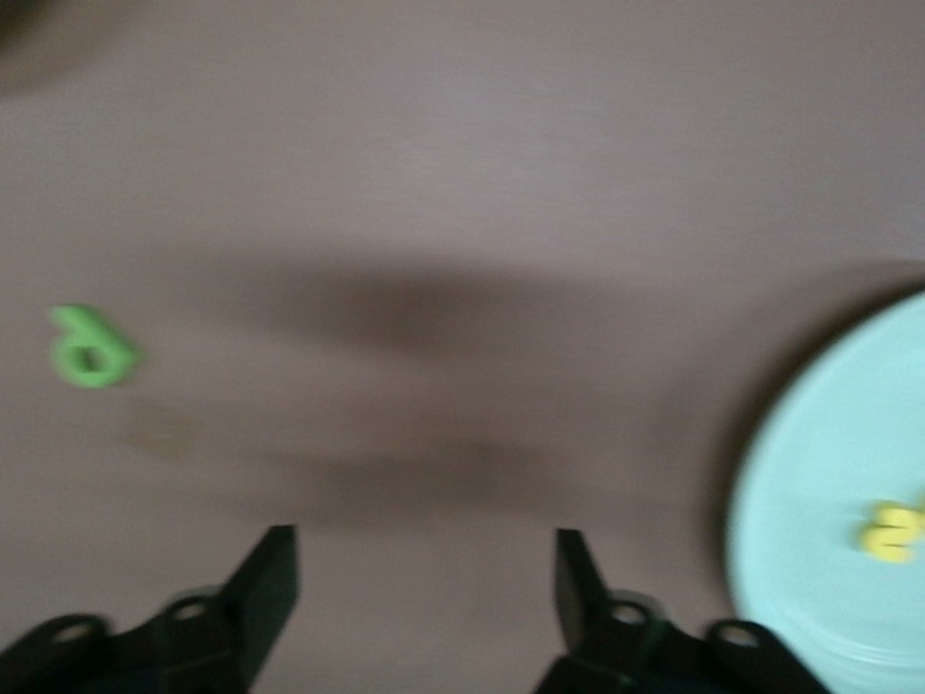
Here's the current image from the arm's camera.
1. Is the fingertip distance to the blue plate @ <836, 448> shorter than 100 millimeters?
nope
